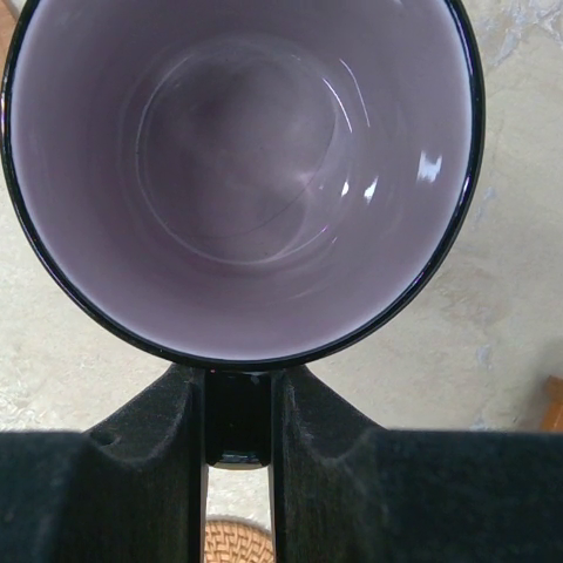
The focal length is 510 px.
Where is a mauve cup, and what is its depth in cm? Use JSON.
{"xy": [243, 140], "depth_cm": 14.2}
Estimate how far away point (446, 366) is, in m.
0.278
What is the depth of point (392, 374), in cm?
27.6
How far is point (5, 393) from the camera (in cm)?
26.0
